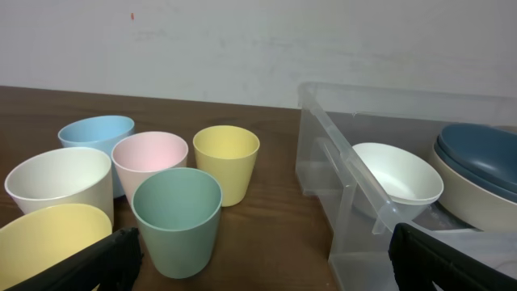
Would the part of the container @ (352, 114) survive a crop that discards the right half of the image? no
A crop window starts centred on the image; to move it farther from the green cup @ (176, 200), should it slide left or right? right
